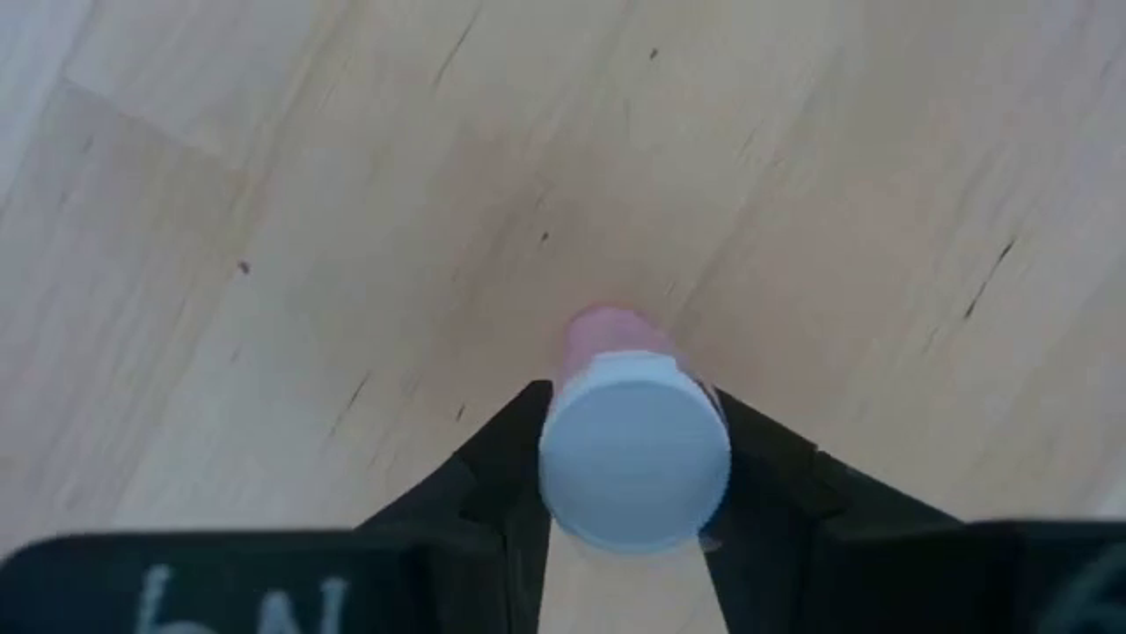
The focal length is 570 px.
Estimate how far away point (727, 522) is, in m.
0.083
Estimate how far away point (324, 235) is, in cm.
12.9
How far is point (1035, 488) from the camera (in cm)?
15.5
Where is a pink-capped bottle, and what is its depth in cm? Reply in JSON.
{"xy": [632, 442], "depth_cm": 7.6}
